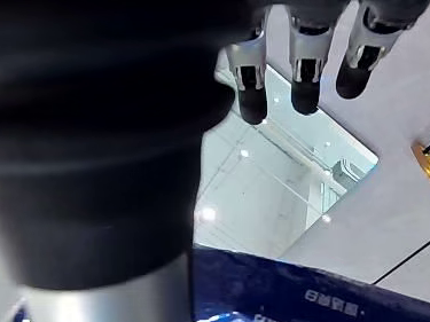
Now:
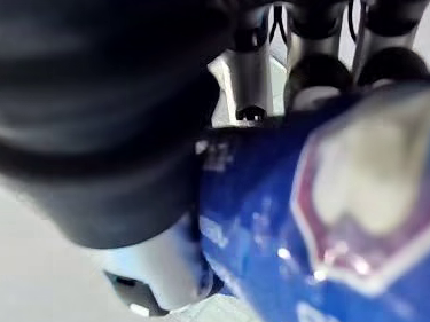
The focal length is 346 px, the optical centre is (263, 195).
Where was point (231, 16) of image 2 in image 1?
on the gripper
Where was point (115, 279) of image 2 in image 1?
on the gripper
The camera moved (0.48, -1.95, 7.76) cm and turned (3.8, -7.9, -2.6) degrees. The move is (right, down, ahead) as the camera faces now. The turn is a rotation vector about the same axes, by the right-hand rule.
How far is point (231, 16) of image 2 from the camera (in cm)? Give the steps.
In image 1: it moves with the camera, so can't triangulate
Depth ≈ 5.9 cm
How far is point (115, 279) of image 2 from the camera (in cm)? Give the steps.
In image 1: it moves with the camera, so can't triangulate
Depth ≈ 11.0 cm
